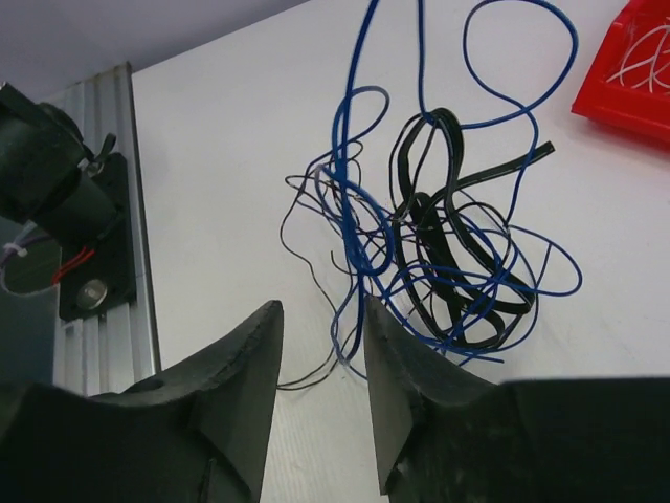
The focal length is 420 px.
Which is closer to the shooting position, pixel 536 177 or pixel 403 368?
pixel 403 368

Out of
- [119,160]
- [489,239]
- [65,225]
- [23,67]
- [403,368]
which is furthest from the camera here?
[23,67]

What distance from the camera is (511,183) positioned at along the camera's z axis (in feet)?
1.143

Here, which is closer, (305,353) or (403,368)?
(403,368)

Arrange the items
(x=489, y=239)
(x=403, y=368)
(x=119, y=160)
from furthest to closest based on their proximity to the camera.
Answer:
(x=119, y=160), (x=489, y=239), (x=403, y=368)

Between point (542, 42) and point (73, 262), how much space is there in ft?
1.707

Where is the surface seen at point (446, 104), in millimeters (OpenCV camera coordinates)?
(109, -149, 410)

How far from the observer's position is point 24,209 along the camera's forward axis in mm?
329

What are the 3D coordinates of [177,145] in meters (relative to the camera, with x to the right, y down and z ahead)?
(-0.179, -0.123, 0.462)

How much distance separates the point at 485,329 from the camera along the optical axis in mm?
290

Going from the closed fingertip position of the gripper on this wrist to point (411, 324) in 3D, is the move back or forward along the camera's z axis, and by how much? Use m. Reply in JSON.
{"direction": "forward", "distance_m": 0.154}

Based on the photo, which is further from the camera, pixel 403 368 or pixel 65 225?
pixel 65 225

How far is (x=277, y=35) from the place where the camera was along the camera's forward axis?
0.535 metres

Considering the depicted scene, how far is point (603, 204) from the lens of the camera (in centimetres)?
32.1

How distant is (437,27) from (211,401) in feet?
1.701

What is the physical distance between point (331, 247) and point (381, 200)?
6.3 centimetres

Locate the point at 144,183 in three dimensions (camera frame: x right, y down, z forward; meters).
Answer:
(-0.205, -0.075, 0.440)

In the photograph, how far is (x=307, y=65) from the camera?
0.489m

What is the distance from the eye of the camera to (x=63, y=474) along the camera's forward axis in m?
0.037

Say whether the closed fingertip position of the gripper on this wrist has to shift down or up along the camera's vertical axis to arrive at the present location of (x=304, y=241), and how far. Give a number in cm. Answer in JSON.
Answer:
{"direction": "up", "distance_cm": 3.0}

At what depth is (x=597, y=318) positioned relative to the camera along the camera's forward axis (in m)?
0.279

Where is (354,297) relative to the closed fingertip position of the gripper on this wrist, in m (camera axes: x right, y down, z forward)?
(0.019, 0.014, 0.175)

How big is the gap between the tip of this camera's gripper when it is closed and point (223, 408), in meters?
0.077

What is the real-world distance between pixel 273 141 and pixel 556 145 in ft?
0.883

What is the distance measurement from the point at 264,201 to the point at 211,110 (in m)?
0.166

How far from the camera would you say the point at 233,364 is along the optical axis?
0.087 meters

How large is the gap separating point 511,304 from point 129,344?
0.991 feet
